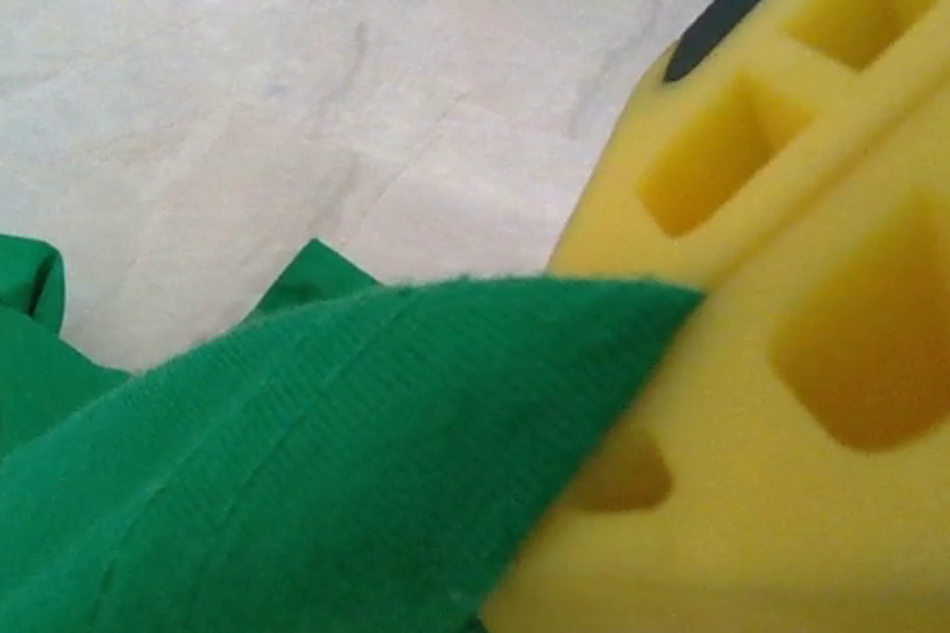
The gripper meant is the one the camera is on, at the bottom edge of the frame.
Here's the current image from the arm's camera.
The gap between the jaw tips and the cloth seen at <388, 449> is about 5.2 centimeters.
